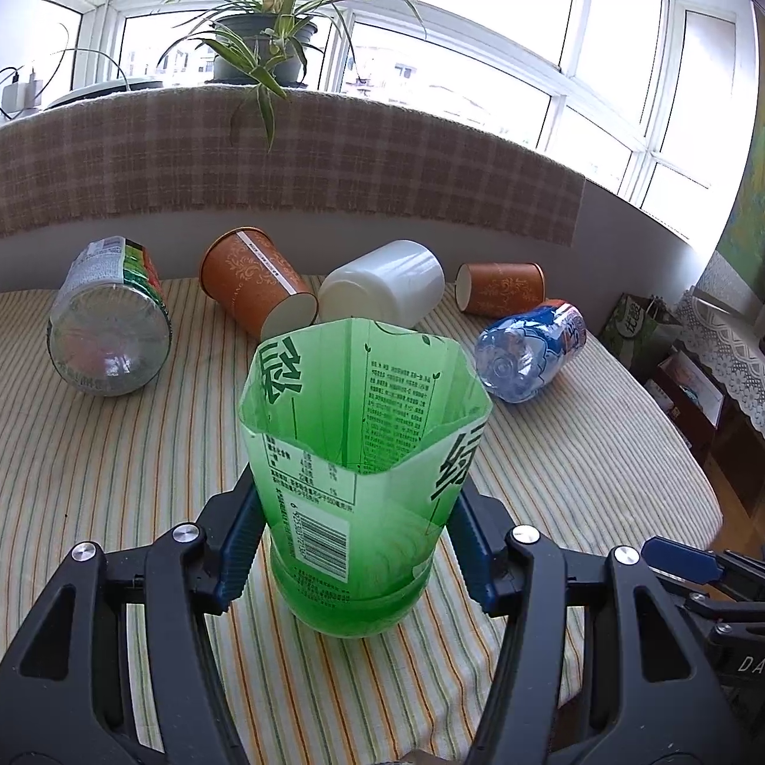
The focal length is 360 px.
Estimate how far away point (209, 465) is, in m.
0.18
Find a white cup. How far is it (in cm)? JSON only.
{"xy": [398, 282], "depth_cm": 24.9}
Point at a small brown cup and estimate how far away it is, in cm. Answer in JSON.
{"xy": [243, 272], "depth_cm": 24.1}
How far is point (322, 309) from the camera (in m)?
0.27
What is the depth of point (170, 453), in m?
0.18
